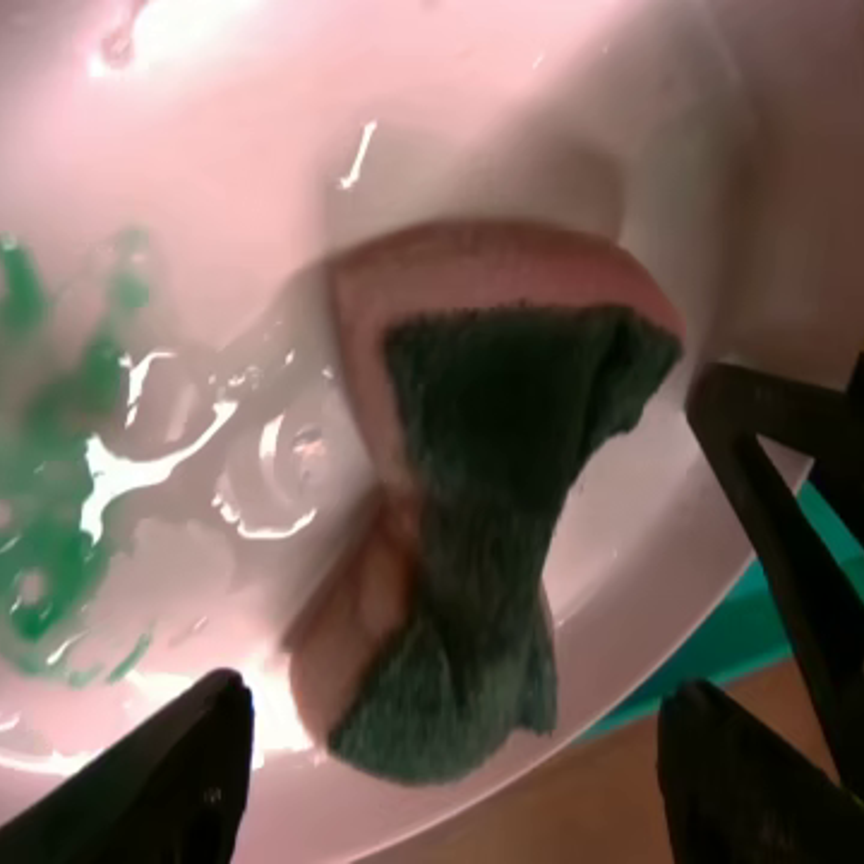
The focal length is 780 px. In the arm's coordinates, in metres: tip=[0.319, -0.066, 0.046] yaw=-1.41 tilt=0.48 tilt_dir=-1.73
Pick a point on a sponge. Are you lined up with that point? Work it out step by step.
Sponge: at (493, 481)
Where the gripper would land: (325, 487)
Gap right in the picture ~ 0.016 m
Gap up in the picture ~ 0.016 m
Picture right, in the arm's axes = (cos(yaw), sin(yaw)) = (cos(-1.41), sin(-1.41)) = (0.160, -0.987)
Picture up, in the arm's axes = (-sin(yaw), cos(yaw)) = (0.987, 0.160)
Move = gap right * picture right + gap up * picture up = 0.016 * (0.160, -0.987) + 0.016 * (0.987, 0.160) = (0.018, -0.013) m
New position = tip + move = (0.319, -0.066) + (0.018, -0.013) = (0.337, -0.079) m
Distance to move = sqrt(0.018**2 + (-0.013)**2) = 0.022 m
Lined up (within 0.02 m)? 0.022 >= 0.02, so no
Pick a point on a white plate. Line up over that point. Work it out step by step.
White plate: at (169, 241)
Where the gripper would land: (325, 487)
Gap right in the picture ~ -0.017 m
Gap up in the picture ~ 0.046 m
Picture right, in the arm's axes = (cos(yaw), sin(yaw)) = (cos(-1.41), sin(-1.41)) = (0.160, -0.987)
Picture up, in the arm's axes = (-sin(yaw), cos(yaw)) = (0.987, 0.160)
Move = gap right * picture right + gap up * picture up = -0.017 * (0.160, -0.987) + 0.046 * (0.987, 0.160) = (0.043, 0.024) m
New position = tip + move = (0.319, -0.066) + (0.043, 0.024) = (0.362, -0.042) m
Distance to move = sqrt(0.043**2 + 0.024**2) = 0.049 m
Lined up to begin with (within 0.02 m)? 0.049 >= 0.02, so no
